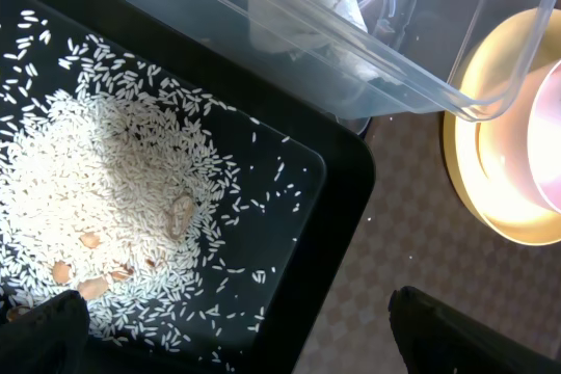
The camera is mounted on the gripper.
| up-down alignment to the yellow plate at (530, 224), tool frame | 8.2 cm down. |
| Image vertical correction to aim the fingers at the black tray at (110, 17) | Up. |
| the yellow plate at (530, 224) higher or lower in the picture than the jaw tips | Higher. |
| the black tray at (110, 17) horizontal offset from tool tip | 6.8 cm to the left. |
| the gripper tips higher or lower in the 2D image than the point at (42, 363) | Higher. |
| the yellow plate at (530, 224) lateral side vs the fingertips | Right. |
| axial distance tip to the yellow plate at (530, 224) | 17.2 cm. |
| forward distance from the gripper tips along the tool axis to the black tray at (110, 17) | 13.2 cm. |
